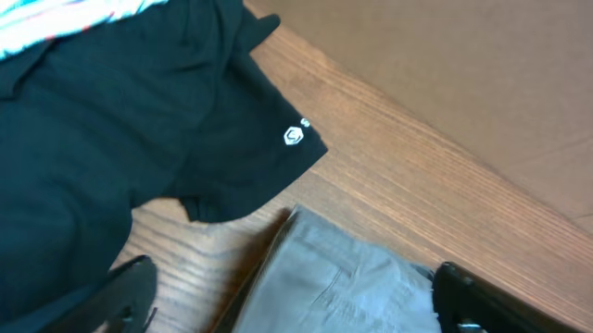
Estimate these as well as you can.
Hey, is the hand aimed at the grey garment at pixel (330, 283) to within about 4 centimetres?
No
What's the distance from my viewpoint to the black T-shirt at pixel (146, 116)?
22.2 centimetres
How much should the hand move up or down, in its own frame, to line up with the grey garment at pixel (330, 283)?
Down: 8.1 centimetres
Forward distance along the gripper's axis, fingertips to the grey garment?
7.0 centimetres
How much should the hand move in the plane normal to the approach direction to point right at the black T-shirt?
Left: 11.2 centimetres and up: 0.8 centimetres
